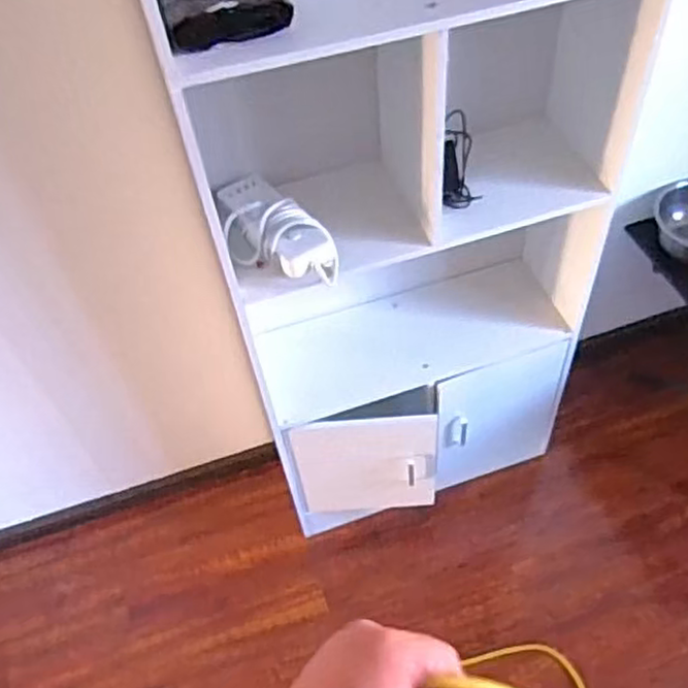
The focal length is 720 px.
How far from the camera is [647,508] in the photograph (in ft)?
5.220

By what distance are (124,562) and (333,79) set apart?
1132 mm

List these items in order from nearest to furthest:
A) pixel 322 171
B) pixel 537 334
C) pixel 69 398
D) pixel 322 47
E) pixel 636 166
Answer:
pixel 322 47, pixel 322 171, pixel 537 334, pixel 69 398, pixel 636 166

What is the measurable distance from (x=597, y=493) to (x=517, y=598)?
338 mm

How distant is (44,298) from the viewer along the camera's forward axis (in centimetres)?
133.6

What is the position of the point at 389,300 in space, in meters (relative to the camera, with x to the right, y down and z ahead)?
(0.090, -0.083, 1.408)

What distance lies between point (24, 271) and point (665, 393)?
54.10 inches

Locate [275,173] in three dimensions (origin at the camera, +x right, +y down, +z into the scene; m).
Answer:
(-0.103, -0.261, 1.123)

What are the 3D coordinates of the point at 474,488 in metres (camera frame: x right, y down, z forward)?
(0.306, 0.337, 1.647)

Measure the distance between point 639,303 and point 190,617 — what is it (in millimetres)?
1179

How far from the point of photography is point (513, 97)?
1191 millimetres

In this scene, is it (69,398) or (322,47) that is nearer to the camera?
(322,47)

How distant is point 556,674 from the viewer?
4.581 feet

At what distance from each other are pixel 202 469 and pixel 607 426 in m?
0.952

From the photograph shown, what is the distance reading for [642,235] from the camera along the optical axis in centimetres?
149.4

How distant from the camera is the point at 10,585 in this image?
5.253ft

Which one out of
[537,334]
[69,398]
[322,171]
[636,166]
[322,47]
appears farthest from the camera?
[636,166]

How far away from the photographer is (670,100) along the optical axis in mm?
1825

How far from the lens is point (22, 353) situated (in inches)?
54.69

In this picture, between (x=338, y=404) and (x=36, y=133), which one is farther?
(x=338, y=404)

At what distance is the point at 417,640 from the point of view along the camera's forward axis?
402 millimetres

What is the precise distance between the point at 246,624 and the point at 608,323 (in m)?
1.017

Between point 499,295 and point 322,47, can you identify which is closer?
point 322,47
